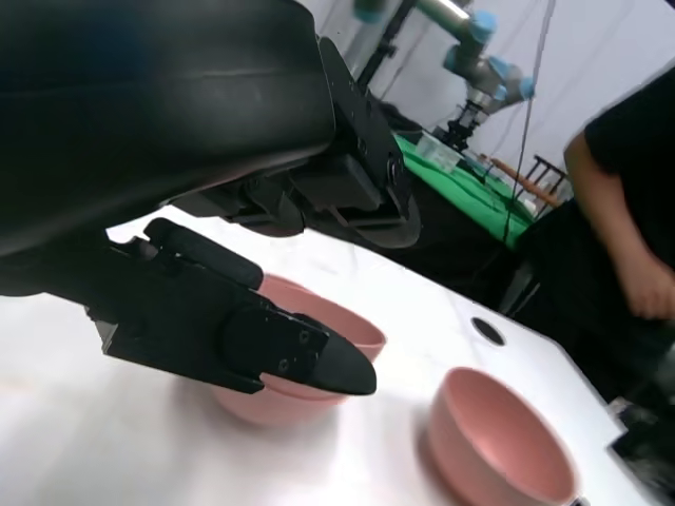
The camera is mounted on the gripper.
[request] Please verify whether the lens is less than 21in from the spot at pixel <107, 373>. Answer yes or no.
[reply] yes
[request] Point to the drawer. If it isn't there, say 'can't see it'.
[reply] can't see it
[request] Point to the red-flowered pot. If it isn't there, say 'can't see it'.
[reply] can't see it
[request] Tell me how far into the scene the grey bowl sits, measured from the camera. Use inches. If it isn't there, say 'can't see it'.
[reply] can't see it
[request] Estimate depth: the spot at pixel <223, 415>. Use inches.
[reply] It's about 10.5in away.
